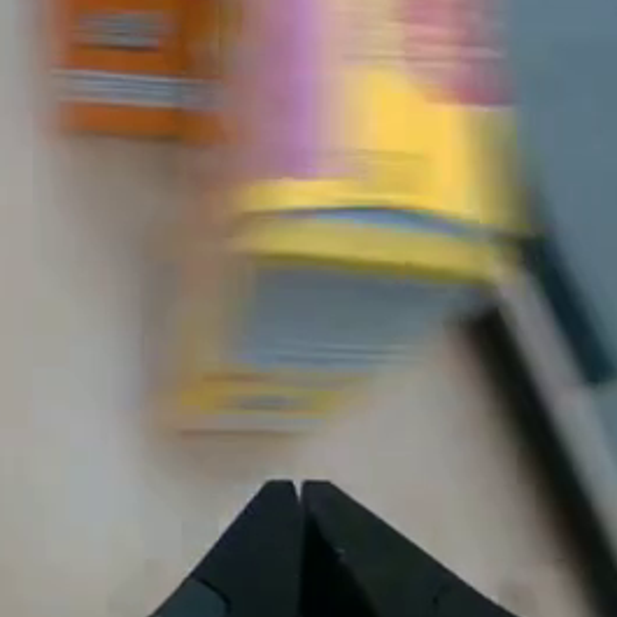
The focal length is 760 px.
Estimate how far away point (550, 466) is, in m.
0.388
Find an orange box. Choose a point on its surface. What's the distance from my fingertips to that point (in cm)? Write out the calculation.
Where the fingertips would meet: at (300, 515), depth ≈ 10.9 cm
Orange box: at (122, 1), depth ≈ 18.4 cm
Forward = object depth - fingertip depth = 18.4 - 10.9 = 7.5 cm
Right of the fingertips ≈ -3.6 cm
Down from the fingertips ≈ -11.3 cm
Distance = √(forward² + right² + down²) = √(7.5² + (-3.6)² + (-11.3)²) = 14.0 cm
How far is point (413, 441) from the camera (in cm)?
38.5
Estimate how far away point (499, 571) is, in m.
0.375
